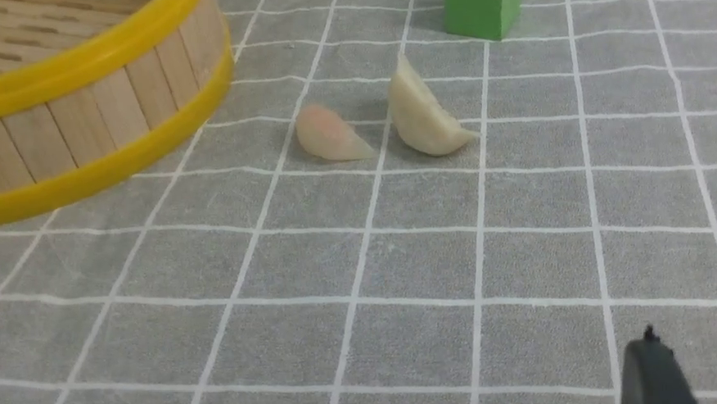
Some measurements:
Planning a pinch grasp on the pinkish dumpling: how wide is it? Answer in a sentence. The real-world width of the pinkish dumpling is close to 0.9 inches.
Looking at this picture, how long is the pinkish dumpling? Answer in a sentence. The estimated length of the pinkish dumpling is 1.4 inches.
